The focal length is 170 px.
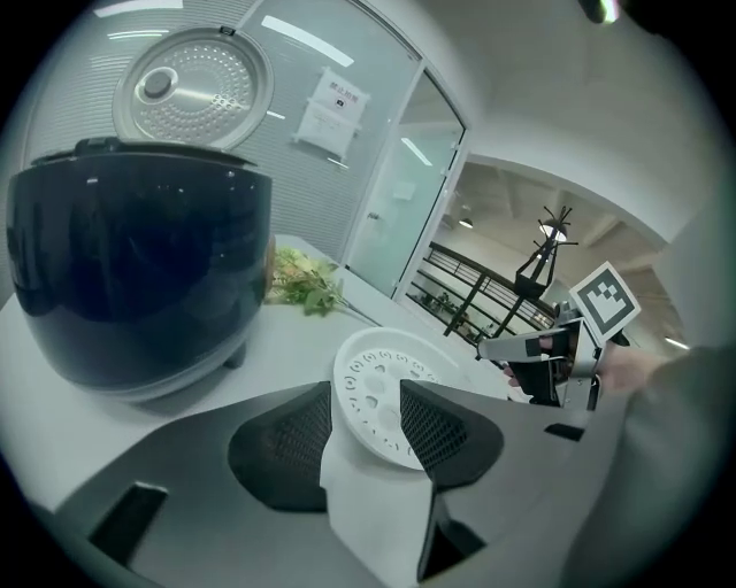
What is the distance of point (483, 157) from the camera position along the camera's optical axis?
1388 millimetres

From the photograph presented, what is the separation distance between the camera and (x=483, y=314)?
167.1cm

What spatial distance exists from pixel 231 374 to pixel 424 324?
43.5cm

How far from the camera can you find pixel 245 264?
0.127 m

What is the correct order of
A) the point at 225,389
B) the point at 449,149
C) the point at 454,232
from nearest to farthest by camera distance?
the point at 225,389, the point at 449,149, the point at 454,232

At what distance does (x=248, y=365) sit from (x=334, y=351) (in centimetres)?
12.5

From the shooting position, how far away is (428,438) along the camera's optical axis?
67 millimetres

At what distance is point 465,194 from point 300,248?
5.075m

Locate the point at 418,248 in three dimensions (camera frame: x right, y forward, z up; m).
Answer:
(0.576, 1.862, 0.532)

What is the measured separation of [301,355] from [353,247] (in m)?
2.550

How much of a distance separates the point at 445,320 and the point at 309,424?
7.895ft

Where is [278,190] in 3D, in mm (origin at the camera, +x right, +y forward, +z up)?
(-480, 810, 584)

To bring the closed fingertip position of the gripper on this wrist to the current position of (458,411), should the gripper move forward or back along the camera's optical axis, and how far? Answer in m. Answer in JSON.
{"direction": "back", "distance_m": 0.055}

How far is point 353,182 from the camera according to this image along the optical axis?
41.10 inches

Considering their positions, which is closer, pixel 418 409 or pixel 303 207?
pixel 418 409

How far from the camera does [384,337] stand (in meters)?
0.292

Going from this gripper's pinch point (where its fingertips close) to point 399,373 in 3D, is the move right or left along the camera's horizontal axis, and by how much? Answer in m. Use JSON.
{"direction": "right", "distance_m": 0.045}

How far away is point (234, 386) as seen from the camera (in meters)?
0.156

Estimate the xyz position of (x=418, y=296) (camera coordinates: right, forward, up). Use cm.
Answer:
(74.8, 246.1, -1.1)

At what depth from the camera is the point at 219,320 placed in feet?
0.368

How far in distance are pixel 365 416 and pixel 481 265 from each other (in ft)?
6.213

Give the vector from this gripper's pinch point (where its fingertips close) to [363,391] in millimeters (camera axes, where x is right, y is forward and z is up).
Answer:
(-11, 103, -72)

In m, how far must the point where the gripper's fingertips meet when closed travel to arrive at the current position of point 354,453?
0.120

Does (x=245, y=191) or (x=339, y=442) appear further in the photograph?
(x=339, y=442)

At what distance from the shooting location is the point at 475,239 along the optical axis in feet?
15.385

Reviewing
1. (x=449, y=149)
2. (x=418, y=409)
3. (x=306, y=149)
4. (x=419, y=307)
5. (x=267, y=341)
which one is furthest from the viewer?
(x=419, y=307)

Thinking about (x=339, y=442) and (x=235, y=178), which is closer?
(x=235, y=178)
